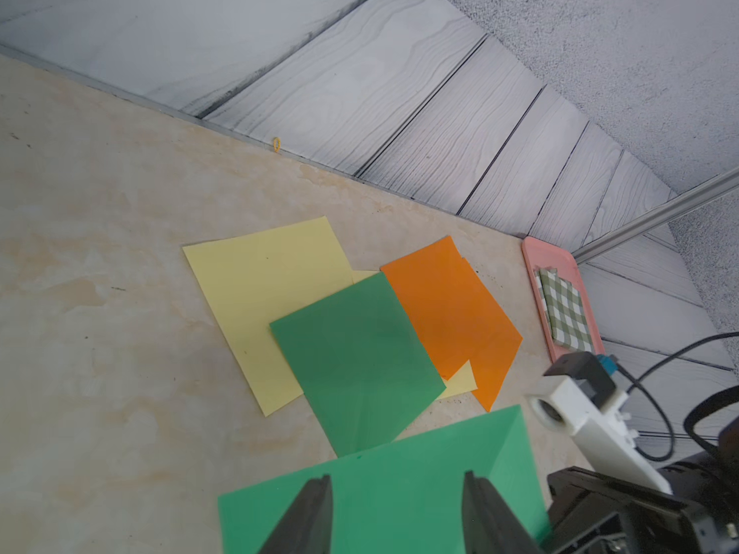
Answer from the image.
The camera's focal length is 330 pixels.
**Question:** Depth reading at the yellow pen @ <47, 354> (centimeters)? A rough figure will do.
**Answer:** The camera can't see the yellow pen from here.

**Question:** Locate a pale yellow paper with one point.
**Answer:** <261, 292>

